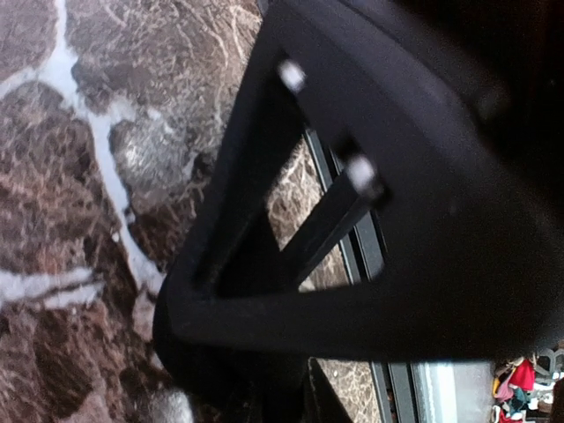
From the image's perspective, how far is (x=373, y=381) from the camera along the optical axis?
0.143 m

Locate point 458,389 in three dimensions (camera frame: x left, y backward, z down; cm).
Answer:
(-19.0, -23.5, 18.2)

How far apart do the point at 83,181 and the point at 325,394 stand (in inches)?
3.46

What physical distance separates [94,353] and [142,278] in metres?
0.026

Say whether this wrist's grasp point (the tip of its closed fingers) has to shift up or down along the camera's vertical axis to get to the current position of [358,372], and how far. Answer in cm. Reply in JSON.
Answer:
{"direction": "down", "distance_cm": 2.7}

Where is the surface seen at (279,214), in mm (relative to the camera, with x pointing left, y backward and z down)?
(-2, -125, 1)

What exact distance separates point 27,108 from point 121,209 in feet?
0.143

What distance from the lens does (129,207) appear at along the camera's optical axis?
3.25 inches

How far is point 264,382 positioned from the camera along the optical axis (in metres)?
0.075

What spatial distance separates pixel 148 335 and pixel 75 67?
8.8cm

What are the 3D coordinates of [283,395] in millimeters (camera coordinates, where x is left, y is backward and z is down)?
(-2, -75, 51)

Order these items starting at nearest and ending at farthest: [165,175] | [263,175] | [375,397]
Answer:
[263,175], [165,175], [375,397]

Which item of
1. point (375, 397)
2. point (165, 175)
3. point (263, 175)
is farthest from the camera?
point (375, 397)

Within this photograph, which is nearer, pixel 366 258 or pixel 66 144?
pixel 66 144

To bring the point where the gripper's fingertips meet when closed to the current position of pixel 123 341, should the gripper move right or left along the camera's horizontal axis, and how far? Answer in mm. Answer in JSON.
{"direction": "left", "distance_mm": 44}

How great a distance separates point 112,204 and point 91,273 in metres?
0.021

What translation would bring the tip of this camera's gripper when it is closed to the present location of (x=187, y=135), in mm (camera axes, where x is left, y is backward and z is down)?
(34, -10, -82)

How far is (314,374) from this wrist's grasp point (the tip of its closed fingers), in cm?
1.8

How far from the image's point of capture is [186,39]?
0.112 metres

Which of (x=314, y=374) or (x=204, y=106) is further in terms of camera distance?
(x=204, y=106)

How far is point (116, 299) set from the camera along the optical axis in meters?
0.074

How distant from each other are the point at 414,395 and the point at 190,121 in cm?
22.1

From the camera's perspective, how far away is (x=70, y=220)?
0.069m

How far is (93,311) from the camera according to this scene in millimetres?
68

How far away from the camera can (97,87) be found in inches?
3.21

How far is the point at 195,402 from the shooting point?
0.261 feet
